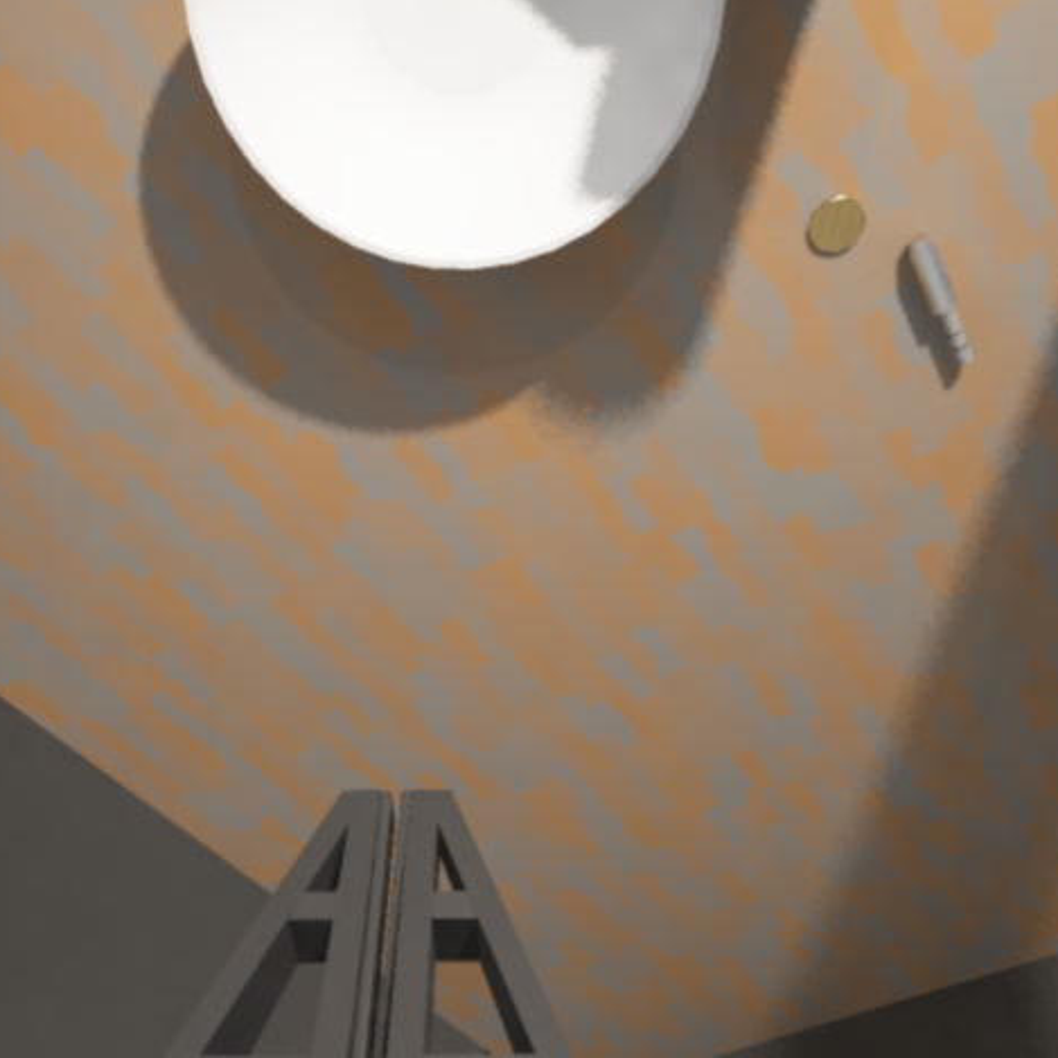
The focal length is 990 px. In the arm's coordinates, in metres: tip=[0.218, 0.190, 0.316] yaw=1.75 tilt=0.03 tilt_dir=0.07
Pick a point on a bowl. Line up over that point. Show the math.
Bowl: at (456, 98)
Where the gripper would land: (464, 97)
Error right in the picture ≈ -0.002 m
Error up in the picture ≈ -0.001 m
Picture right, in the arm's axes = (cos(yaw), sin(yaw)) = (cos(1.75), sin(1.75)) = (-0.178, 0.984)
Picture up, in the arm's axes = (-sin(yaw), cos(yaw)) = (-0.984, -0.178)
Move = error right × picture right + error up × picture up = -0.002 × (-0.178, 0.984) + (-0.001) × (-0.984, -0.178) = (0.001, -0.002) m
Goal = tip + move = (0.218, 0.190) + (0.001, -0.002) = (0.219, 0.188) m
Distance to move = √(0.001² + (-0.002)²) = 0.002 m
Already lined up (within 0.02 m)? 0.002 < 0.02, so yes
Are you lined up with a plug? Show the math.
Plug: at (939, 292)
Where the gripper would land: (464, 97)
Error right in the picture ≈ 0.188 m
Error up in the picture ≈ -0.077 m
Picture right, in the arm's axes = (cos(yaw), sin(yaw)) = (cos(1.75), sin(1.75)) = (-0.178, 0.984)
Picture up, in the arm's axes = (-sin(yaw), cos(yaw)) = (-0.984, -0.178)
Move = error right × picture right + error up × picture up = 0.188 × (-0.178, 0.984) + (-0.077) × (-0.984, -0.178) = (0.042, 0.199) m
Goal = tip + move = (0.218, 0.190) + (0.042, 0.199) = (0.260, 0.389) m
Distance to move = √(0.042² + 0.199²) = 0.203 m
Lined up (within 0.02 m)? 0.203 ≥ 0.02, so no
